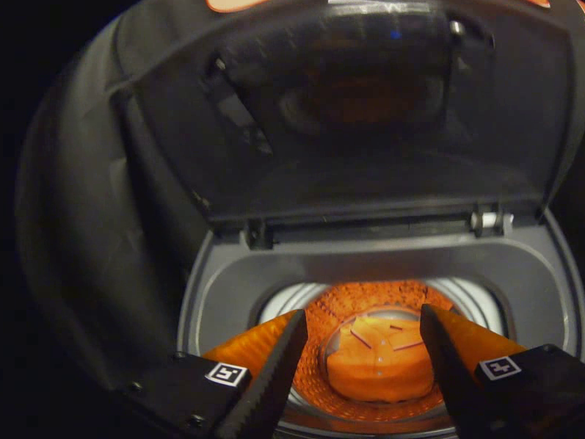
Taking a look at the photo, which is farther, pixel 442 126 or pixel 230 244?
pixel 230 244

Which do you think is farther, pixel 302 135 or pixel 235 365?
pixel 302 135

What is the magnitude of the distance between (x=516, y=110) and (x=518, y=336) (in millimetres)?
224

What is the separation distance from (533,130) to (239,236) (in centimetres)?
29.7

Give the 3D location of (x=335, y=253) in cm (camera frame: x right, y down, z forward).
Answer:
(3.8, 3.5, 21.2)

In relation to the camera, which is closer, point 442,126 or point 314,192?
point 442,126

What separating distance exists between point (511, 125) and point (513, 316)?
0.198m

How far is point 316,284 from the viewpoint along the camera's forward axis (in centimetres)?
27.2

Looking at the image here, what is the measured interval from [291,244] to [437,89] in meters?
0.198

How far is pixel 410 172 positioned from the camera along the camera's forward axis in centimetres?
16.6

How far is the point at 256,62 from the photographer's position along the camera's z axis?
13.7cm

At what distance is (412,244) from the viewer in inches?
7.26

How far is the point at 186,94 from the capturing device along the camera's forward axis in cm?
17.0

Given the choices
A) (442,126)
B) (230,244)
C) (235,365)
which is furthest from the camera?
(230,244)

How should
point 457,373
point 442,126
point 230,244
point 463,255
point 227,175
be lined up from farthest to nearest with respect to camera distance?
1. point 230,244
2. point 227,175
3. point 463,255
4. point 442,126
5. point 457,373

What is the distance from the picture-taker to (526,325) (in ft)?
0.367

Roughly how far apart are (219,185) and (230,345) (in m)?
0.174

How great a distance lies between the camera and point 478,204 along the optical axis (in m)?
0.155

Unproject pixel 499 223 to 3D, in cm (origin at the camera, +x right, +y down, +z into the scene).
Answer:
(17.0, 0.4, 14.6)

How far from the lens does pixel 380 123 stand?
0.482ft

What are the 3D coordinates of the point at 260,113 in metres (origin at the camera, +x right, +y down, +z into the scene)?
(-0.030, -0.092, 0.169)

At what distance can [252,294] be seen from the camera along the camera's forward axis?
0.869 ft

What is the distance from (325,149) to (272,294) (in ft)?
0.669
